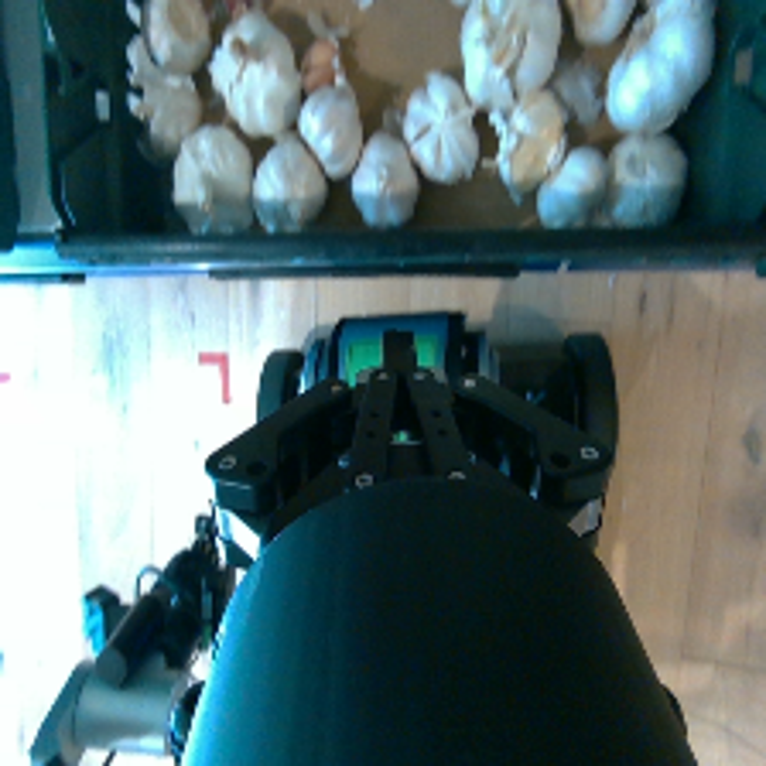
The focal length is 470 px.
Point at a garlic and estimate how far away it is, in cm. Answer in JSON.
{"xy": [213, 169], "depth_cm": 27.0}
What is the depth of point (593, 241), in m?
0.204
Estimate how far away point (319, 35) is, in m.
0.276
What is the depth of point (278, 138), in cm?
27.7
